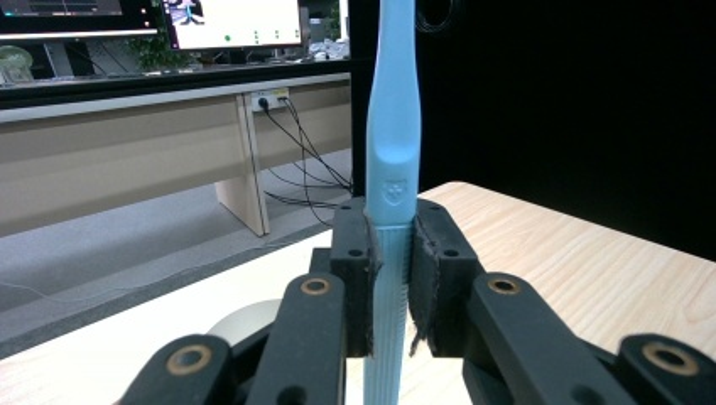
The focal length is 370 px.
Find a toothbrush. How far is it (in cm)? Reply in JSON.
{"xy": [394, 105], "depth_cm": 7.9}
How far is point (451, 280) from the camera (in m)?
0.075
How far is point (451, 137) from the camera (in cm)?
117.3
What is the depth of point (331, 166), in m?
1.940
